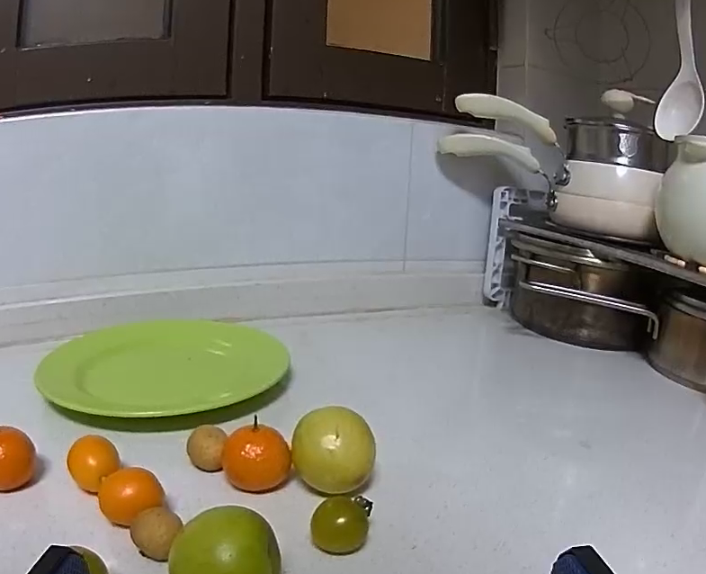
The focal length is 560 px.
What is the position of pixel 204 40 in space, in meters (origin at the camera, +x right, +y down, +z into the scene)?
(-0.175, -0.311, 0.623)

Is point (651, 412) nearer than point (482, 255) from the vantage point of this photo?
Yes

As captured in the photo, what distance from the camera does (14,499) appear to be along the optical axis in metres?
0.268

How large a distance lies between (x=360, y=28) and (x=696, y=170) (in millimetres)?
466

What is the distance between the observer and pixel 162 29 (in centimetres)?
61.0

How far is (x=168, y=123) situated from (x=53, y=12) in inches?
9.00

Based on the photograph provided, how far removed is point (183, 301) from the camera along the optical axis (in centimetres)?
60.3

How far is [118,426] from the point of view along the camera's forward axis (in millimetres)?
367

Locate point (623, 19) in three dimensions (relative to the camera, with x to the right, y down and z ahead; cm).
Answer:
(37.3, -38.7, 64.3)

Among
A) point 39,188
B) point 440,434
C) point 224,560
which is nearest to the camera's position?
point 224,560

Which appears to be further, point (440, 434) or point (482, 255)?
point (482, 255)

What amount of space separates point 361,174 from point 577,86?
35.6cm

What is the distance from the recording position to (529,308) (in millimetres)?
666

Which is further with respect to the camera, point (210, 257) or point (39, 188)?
point (210, 257)

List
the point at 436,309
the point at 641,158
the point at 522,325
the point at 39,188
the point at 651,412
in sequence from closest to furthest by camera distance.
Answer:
the point at 651,412 < the point at 39,188 < the point at 641,158 < the point at 522,325 < the point at 436,309

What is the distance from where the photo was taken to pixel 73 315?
1.810 ft

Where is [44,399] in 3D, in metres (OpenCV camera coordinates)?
(-0.256, 0.086, 0.402)

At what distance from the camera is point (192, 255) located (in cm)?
61.1

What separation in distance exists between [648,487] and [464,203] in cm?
49.1

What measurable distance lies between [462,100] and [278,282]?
0.319 meters

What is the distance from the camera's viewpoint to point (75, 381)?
41.3 cm

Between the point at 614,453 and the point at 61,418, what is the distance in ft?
1.385

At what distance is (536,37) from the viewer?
72.7 centimetres
